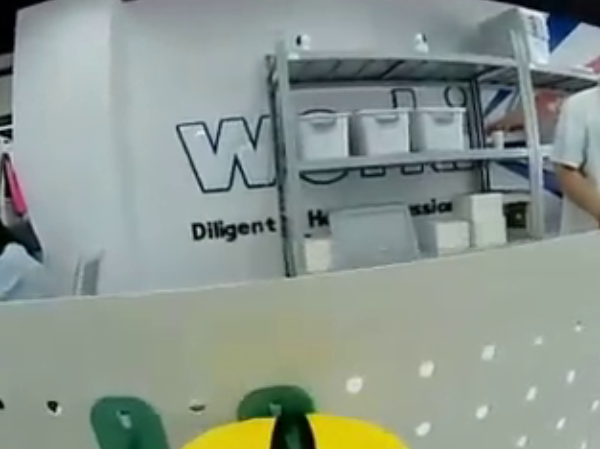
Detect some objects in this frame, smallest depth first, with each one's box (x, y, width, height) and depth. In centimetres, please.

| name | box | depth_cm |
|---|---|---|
| white storage bin | [297, 113, 52, 48] | 200.2 |
| white storage bin | [351, 109, 59, 46] | 201.2 |
| white storage bin | [410, 107, 58, 45] | 202.2 |
| white storage bin | [303, 238, 31, 36] | 205.9 |
| metal shelf rack | [268, 42, 330, 234] | 206.1 |
| white storage bin | [422, 219, 50, 36] | 218.7 |

